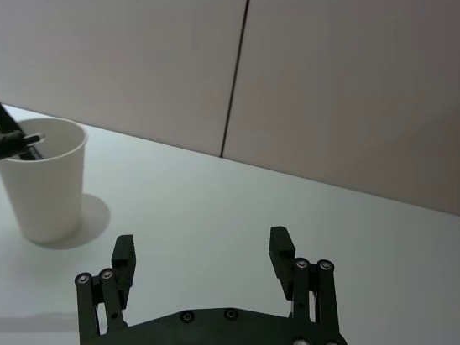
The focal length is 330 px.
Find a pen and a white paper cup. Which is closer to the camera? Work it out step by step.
Pen: at (13, 143), depth ≈ 18.3 cm
White paper cup: at (44, 189), depth ≈ 30.1 cm
Depths: 18.3 < 30.1
Closer: pen
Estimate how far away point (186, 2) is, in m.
0.438
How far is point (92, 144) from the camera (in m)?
0.538
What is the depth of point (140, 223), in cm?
39.6
